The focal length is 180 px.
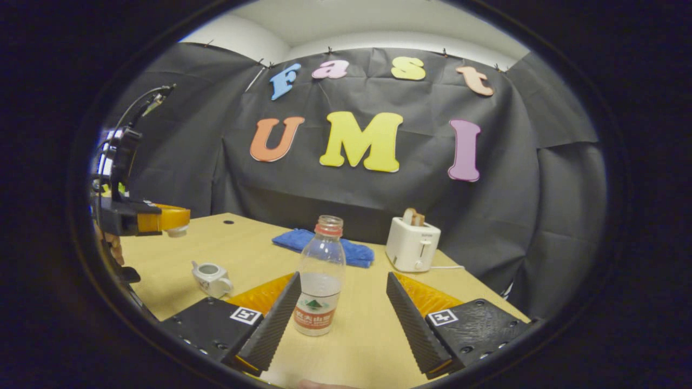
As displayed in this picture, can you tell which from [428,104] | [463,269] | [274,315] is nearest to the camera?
[274,315]

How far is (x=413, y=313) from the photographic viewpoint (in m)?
0.074

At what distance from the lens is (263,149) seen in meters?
0.903

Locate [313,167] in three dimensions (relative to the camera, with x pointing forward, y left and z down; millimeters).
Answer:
(798, 157, -159)

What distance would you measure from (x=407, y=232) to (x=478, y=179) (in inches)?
16.08

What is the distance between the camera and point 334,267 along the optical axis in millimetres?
182

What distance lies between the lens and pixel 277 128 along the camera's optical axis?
90.1 centimetres

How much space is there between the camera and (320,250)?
183 mm

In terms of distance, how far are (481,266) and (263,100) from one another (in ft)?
5.612

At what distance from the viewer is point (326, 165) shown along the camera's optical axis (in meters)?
0.780

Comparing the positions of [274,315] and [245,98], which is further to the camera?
[245,98]

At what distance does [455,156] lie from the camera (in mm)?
577

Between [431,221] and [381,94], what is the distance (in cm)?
72.3

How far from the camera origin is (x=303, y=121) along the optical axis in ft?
2.794

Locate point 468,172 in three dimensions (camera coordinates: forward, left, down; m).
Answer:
(0.551, -0.469, -0.111)

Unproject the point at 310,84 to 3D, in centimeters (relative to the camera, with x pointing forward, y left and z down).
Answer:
(86.4, 23.7, -81.7)

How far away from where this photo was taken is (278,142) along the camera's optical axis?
88.3cm

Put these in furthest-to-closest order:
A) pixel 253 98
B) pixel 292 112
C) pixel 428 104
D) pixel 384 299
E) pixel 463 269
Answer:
pixel 253 98 → pixel 292 112 → pixel 428 104 → pixel 463 269 → pixel 384 299

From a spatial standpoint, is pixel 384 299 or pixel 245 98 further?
pixel 245 98

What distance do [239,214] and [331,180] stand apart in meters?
0.655

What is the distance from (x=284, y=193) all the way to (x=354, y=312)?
70.3 centimetres

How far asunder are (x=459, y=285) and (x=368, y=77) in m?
1.124

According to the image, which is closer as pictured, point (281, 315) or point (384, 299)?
point (281, 315)
